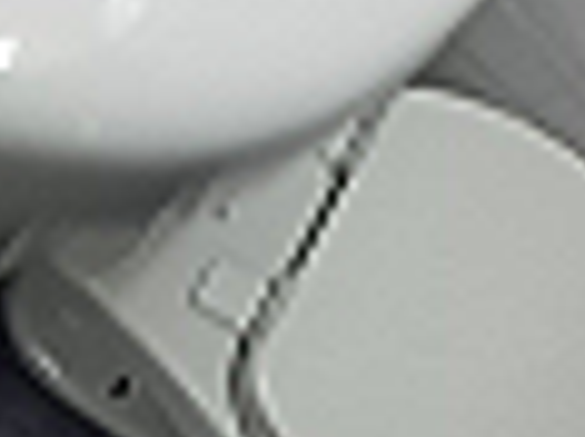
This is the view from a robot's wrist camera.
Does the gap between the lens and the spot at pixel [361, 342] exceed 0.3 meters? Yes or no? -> yes
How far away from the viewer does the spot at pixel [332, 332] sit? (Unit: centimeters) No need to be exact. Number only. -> 58
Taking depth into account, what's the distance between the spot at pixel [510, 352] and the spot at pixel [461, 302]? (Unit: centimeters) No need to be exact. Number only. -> 5
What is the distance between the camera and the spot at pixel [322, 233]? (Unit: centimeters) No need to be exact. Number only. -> 61
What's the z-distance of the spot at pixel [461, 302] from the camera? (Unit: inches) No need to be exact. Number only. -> 25
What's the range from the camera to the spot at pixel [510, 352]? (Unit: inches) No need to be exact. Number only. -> 25
